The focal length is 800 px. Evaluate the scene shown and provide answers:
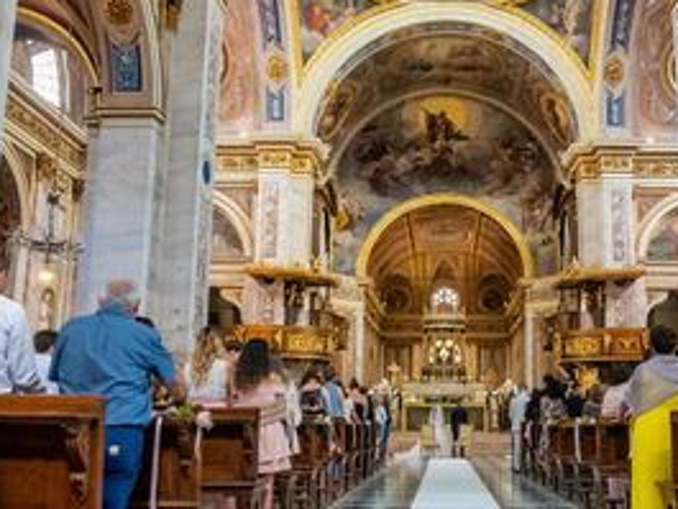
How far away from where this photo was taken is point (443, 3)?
20743mm

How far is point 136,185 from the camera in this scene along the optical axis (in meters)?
9.62

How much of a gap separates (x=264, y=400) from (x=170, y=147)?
4979mm

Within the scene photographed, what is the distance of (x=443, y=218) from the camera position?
32348 millimetres

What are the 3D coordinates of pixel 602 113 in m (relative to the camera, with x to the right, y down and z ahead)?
(6.60, -3.51, 19.41)

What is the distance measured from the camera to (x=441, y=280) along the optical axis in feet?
123

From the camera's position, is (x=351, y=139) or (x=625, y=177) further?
(x=351, y=139)

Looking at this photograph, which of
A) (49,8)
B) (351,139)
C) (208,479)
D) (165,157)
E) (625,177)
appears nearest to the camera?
(208,479)

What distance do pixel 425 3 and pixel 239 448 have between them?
57.4 ft

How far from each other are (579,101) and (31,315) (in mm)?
13345

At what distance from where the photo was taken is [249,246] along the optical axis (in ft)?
66.4

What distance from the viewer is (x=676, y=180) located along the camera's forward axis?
1901cm

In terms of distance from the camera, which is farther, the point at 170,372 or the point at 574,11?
the point at 574,11

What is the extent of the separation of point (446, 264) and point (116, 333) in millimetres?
34071

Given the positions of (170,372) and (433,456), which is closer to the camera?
(170,372)

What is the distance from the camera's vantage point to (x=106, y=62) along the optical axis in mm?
9847

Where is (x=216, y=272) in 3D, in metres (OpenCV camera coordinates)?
(-2.97, 0.47, 20.45)

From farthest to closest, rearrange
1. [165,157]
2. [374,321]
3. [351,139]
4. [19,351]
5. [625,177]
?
[374,321]
[351,139]
[625,177]
[165,157]
[19,351]

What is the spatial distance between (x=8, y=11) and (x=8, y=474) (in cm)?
460

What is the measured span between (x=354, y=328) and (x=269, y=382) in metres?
19.5

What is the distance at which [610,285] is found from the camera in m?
18.8

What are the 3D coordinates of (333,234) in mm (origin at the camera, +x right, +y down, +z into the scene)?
(-71, -631, 25818)

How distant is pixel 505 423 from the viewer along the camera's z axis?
92.7 feet
